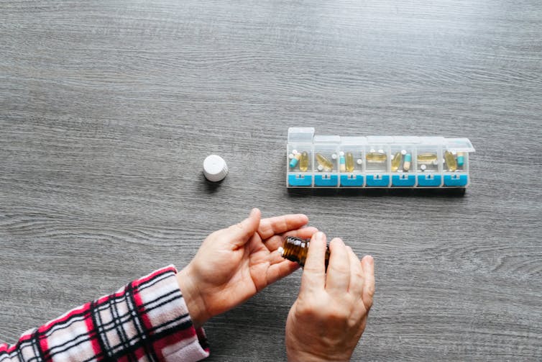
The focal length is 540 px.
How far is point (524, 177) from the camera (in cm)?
63.2
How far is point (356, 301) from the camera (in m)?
0.520
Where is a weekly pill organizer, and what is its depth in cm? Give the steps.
Pixel: (375, 160)
Opposite edges: (287, 159), (467, 163)
Size in pixels = √((467 - 287)² + (163 - 159)²) = 180 px
True size ≈ 21.0 cm
Depth = focal length · true size / size in pixels = 540 · 21.0 / 180 = 63.0 cm
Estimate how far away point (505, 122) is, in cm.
64.5
